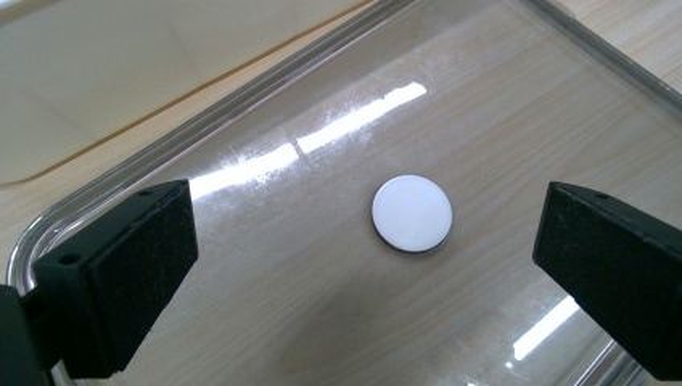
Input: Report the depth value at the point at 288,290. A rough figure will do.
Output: 149 millimetres
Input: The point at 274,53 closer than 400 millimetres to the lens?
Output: yes
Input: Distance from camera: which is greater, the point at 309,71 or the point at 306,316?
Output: the point at 309,71
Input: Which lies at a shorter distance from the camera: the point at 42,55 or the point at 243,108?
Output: the point at 42,55
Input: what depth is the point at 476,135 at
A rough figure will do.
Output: 175 millimetres
